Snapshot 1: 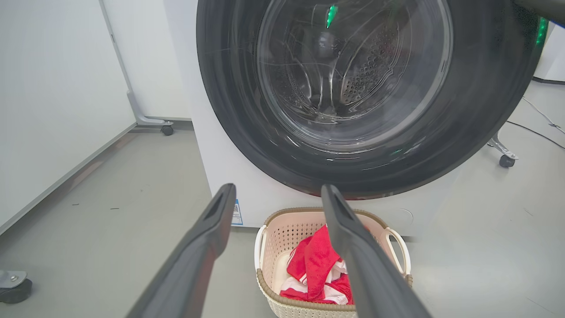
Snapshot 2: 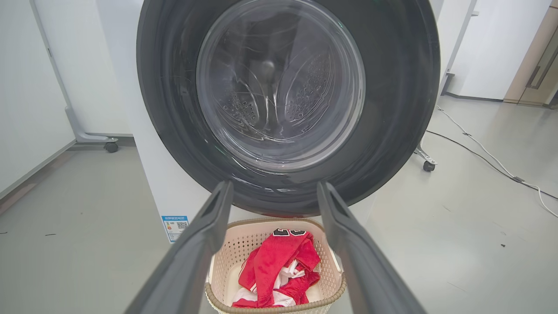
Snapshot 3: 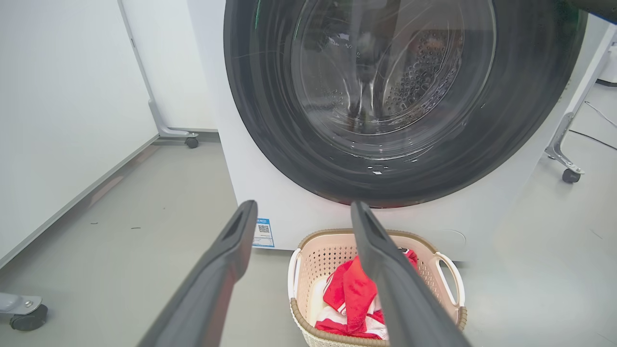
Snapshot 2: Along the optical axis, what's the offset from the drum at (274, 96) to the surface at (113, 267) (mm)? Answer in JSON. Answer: {"answer_mm": 93}
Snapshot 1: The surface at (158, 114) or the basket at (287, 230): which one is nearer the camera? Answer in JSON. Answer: {"answer": "basket at (287, 230)"}
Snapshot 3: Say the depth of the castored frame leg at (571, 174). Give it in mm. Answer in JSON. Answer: {"answer_mm": 855}
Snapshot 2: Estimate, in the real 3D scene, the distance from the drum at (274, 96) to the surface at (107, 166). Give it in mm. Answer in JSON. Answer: {"answer_mm": 942}
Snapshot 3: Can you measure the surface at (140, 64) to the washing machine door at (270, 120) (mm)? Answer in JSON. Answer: {"answer_mm": 952}
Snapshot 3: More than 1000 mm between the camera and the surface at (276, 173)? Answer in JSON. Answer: {"answer": false}
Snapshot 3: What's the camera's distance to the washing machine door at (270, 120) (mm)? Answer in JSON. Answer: {"answer_mm": 400}
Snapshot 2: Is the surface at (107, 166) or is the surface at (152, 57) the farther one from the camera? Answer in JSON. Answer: {"answer": "surface at (107, 166)"}
